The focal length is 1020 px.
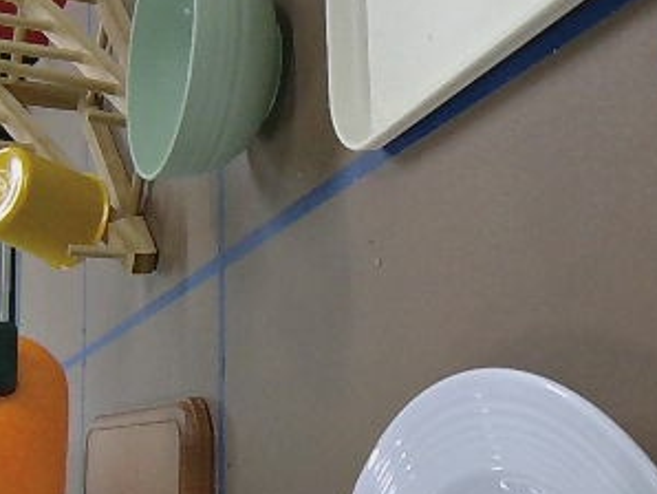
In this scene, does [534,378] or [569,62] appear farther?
[569,62]

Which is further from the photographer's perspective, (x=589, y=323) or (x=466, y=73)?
(x=466, y=73)

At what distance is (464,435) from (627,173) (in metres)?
0.091

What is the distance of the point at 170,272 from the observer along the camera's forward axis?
730mm

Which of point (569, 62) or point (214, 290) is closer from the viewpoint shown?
point (569, 62)

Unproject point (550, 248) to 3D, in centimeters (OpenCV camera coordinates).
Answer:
(7.0, 0.0, 32.0)

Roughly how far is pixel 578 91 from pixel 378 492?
148 mm

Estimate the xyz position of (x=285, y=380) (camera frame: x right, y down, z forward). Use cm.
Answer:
(-2.2, 6.8, 51.9)

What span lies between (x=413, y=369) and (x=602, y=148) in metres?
0.134

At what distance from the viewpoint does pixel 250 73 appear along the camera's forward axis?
0.522 m

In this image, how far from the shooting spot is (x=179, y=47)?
0.613 meters

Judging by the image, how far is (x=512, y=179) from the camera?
1.125ft

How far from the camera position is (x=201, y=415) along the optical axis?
627 mm

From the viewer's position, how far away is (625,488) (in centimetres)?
22.6

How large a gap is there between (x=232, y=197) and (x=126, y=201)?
0.682 ft

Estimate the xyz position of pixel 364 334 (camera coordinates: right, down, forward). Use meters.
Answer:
(0.016, 0.038, 0.440)

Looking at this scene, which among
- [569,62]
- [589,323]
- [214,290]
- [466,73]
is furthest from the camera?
[214,290]

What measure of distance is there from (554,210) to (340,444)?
18.1 centimetres

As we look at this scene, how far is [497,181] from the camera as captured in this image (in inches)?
13.90

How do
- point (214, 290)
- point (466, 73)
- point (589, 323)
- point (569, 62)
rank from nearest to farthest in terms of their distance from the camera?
point (589, 323), point (569, 62), point (466, 73), point (214, 290)

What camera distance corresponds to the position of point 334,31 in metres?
0.460

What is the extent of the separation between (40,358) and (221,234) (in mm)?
276

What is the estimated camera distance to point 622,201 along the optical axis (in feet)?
0.948
